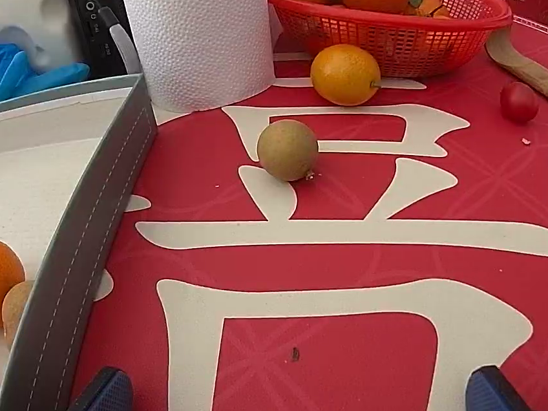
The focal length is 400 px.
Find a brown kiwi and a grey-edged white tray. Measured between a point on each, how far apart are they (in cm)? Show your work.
Brown kiwi: pixel (287, 150), depth ~ 15.0 cm
Grey-edged white tray: pixel (95, 218), depth ~ 13.2 cm
Gap in the image plane ~ 7.6 cm
Depth gap = 15.0 - 13.2 = 1.8 cm
Distance = sqrt(gap in the image plane**2 + depth gap**2) = sqrt(7.6**2 + 1.8**2) = 7.8 cm
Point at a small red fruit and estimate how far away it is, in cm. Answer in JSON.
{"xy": [519, 102], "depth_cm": 18.5}
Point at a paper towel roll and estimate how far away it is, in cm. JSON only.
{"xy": [196, 18], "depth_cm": 16.3}
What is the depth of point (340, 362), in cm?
11.9
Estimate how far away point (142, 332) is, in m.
0.127
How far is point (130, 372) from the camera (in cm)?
11.8
